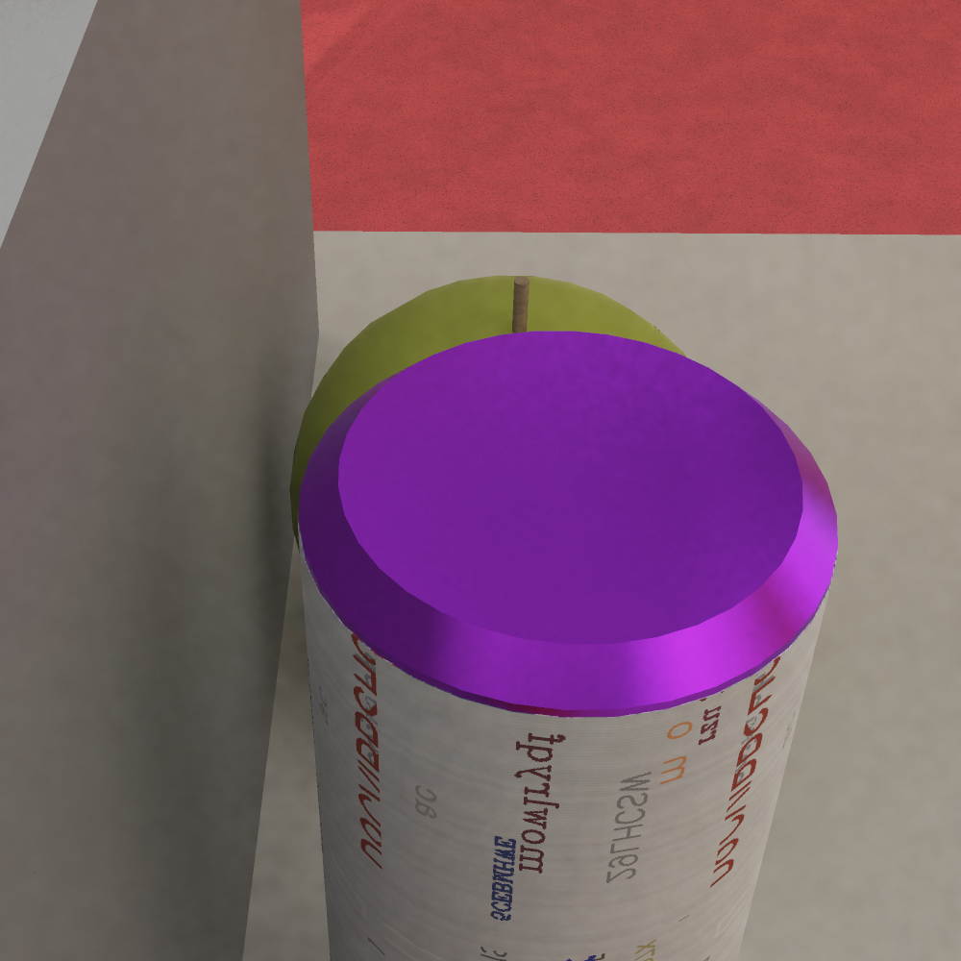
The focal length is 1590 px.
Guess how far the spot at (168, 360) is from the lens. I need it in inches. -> Looks like 7.3 inches.
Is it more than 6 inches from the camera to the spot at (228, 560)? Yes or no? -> Yes.
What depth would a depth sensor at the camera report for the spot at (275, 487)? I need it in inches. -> 11.8 inches from the camera.
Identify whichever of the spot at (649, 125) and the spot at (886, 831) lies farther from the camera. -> I'd go with the spot at (649, 125).
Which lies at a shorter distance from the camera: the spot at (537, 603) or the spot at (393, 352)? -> The spot at (537, 603), it seems.
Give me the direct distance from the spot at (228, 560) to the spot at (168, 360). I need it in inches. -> Just about 2.3 inches.
